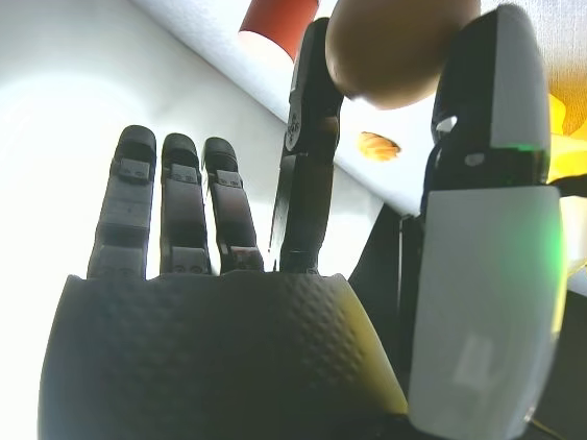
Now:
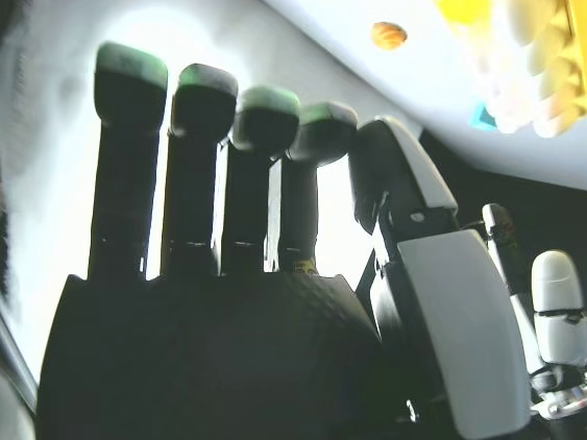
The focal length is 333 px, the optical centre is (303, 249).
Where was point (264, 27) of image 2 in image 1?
[222, 102]
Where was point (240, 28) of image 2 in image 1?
[190, 103]
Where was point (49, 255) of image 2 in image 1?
out of view
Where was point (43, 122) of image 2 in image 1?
out of view
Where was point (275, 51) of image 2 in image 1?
[234, 131]
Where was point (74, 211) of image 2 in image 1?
out of view
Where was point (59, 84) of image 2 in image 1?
out of view
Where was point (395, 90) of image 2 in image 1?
[367, 175]
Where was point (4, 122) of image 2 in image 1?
out of view
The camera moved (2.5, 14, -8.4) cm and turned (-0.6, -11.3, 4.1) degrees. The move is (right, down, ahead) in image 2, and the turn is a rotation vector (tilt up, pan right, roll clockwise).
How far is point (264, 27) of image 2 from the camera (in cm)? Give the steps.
Same point in image 1: (222, 102)
Lens distortion: too large to triangulate
Estimated depth ≈ 41.3 cm
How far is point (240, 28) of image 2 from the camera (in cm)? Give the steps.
Same point in image 1: (190, 103)
Lens distortion: too large to triangulate
Estimated depth ≈ 39.7 cm
